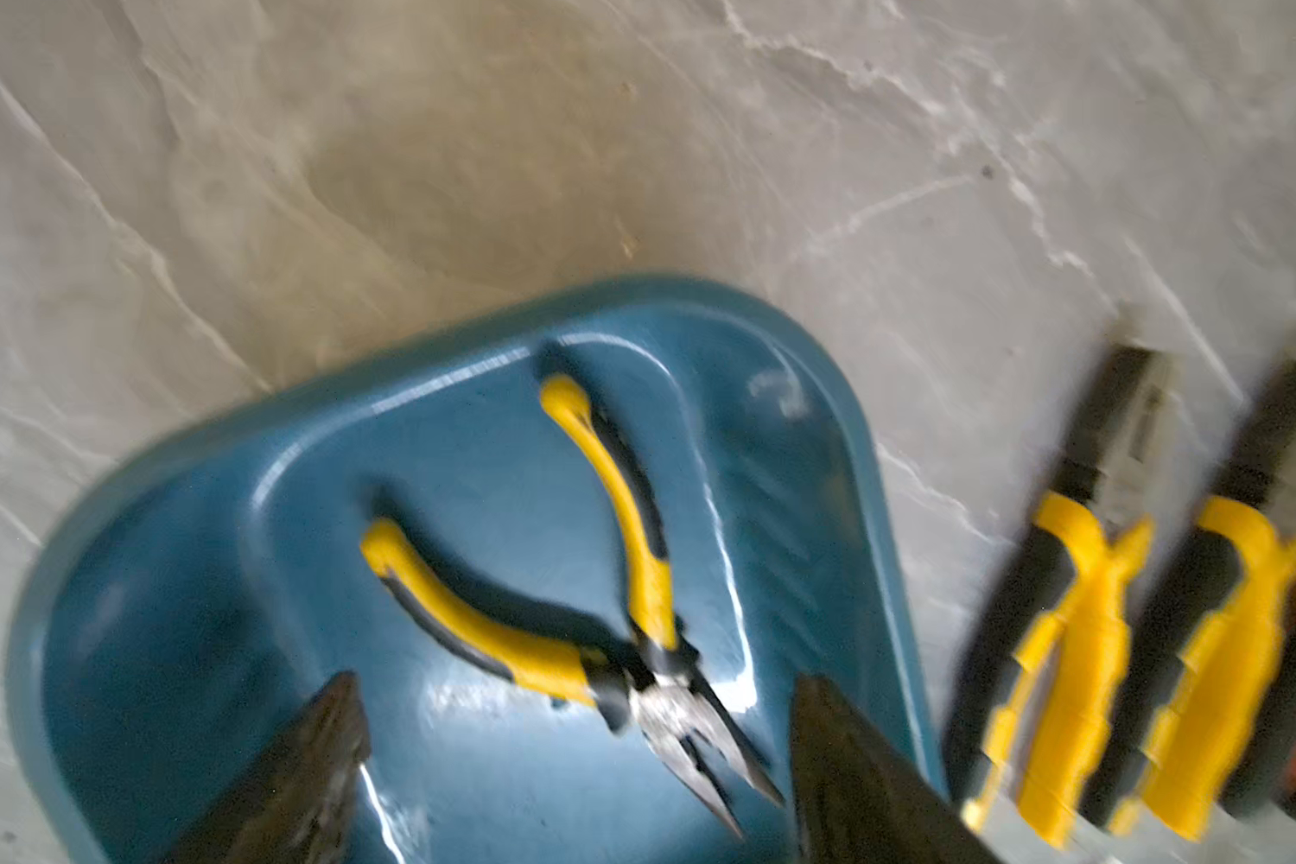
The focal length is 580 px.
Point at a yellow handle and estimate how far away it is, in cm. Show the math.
Location: (568, 407)
Edge pixels: (565, 376), (677, 645)
Size in pixels = √((677 − 565)² + (645 − 376)²) = 291 px
True size ≈ 8.8 cm
Distance from the camera = focal length × true size ÷ size in pixels = 580 × 8.8 ÷ 291 = 17.5 cm
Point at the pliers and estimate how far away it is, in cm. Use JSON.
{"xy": [654, 691], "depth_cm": 18.4}
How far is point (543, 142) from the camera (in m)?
0.16
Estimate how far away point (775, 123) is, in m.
0.17
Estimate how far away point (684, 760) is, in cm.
19.4
